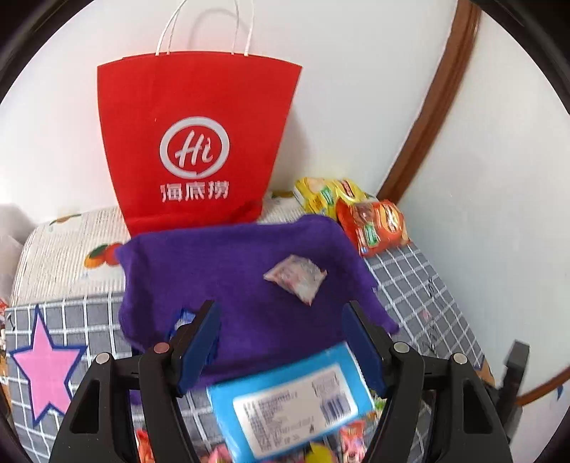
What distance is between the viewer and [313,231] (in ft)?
1.206

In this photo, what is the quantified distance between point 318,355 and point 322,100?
16.52 inches

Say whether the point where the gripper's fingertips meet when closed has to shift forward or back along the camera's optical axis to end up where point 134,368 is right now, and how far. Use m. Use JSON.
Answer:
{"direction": "back", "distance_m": 0.070}

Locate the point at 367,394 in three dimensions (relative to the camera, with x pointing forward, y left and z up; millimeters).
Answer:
(183, -93, -157)

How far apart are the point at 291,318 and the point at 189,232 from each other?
7.32 inches

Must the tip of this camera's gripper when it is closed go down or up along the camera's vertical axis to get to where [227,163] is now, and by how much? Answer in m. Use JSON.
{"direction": "up", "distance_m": 0.140}

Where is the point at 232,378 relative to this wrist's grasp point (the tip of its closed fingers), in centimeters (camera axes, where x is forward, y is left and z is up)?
(5.5, 4.8, -9.5)

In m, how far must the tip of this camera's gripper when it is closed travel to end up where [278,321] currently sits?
0.157

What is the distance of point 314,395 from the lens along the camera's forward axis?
0.173 m

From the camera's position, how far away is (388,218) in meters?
0.408

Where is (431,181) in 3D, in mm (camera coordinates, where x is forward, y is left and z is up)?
(508, -441, 193)

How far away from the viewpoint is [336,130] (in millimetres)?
416

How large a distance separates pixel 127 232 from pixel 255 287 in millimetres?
238

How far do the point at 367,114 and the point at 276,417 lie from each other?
560 millimetres

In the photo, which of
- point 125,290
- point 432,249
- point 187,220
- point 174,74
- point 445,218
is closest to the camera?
point 174,74

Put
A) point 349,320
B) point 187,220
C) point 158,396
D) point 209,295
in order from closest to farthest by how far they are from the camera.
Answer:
1. point 158,396
2. point 349,320
3. point 209,295
4. point 187,220

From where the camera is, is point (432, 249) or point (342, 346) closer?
point (342, 346)

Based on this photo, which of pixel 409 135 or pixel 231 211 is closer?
pixel 231 211

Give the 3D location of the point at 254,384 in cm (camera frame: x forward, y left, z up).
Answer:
(16.9, 2.4, -12.4)

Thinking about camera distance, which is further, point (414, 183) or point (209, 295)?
point (414, 183)

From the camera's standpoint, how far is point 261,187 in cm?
31.3

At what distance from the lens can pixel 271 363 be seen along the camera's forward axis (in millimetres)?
231

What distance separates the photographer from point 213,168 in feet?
0.832

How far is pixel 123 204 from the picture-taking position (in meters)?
0.239

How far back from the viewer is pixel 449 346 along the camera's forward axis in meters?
0.299

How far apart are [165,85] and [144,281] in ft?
0.771

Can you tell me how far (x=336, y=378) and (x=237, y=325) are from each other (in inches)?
5.32
